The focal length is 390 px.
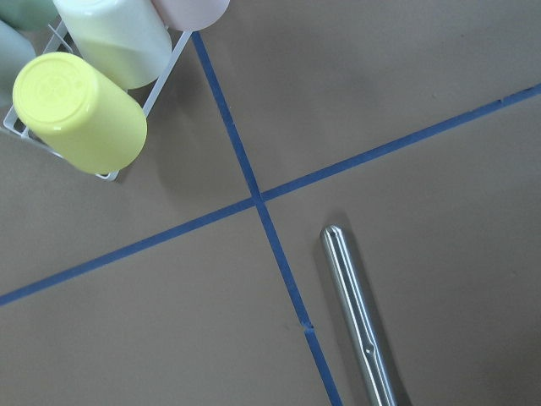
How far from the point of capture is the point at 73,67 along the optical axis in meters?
0.259

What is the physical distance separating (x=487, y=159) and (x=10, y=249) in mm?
499

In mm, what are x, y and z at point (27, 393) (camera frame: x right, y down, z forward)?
(-247, 191, 396)

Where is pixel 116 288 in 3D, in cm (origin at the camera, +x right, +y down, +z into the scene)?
(-15.8, 8.4, 40.2)

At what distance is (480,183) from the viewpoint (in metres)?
0.391

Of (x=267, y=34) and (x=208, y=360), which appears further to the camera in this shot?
(x=267, y=34)

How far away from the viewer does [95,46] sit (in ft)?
0.945

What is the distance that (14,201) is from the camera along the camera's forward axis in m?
0.417

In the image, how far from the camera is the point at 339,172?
1.314 ft

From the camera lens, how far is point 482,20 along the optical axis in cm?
40.7

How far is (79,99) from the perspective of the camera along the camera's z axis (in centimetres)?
25.8

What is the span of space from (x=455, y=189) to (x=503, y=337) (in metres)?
0.149

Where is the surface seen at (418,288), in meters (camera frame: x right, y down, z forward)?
(0.144, 0.082, 0.384)

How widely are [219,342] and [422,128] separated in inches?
11.68

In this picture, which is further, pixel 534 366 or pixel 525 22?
pixel 525 22

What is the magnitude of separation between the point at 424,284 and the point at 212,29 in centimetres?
34.3

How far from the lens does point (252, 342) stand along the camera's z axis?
0.388 metres

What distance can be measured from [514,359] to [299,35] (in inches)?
15.20

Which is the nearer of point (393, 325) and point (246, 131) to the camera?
point (393, 325)

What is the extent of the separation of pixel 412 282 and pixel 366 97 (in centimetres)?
19.2

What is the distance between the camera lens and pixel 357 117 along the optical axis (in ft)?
1.328
